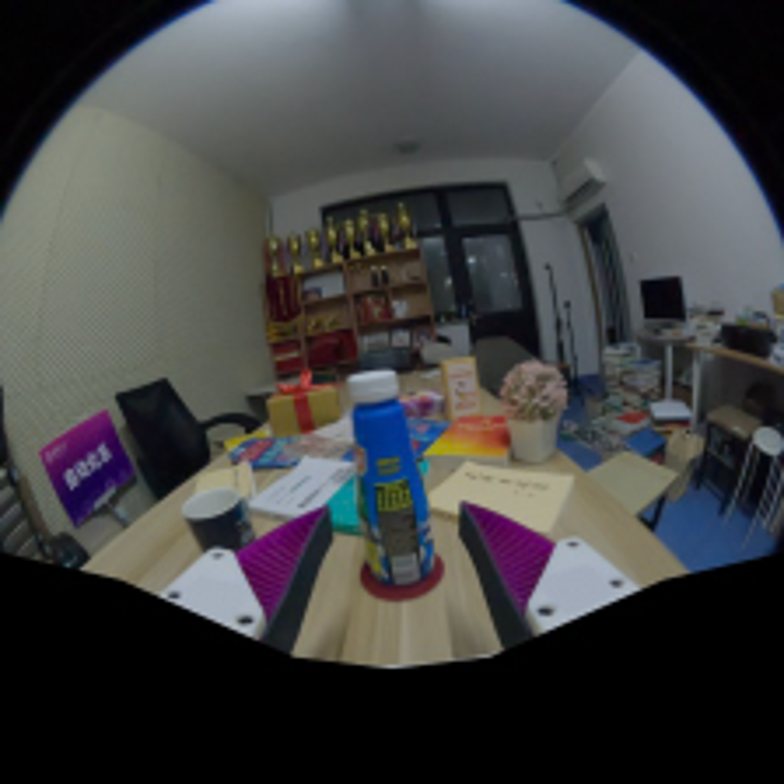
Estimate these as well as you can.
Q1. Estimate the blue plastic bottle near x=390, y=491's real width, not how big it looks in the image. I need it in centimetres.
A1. 5.2 centimetres.

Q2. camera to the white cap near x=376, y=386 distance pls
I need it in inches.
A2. 9.3 inches.

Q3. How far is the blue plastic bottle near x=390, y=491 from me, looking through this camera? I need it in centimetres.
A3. 23.9 centimetres.

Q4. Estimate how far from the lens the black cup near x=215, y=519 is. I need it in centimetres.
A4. 25.8 centimetres.

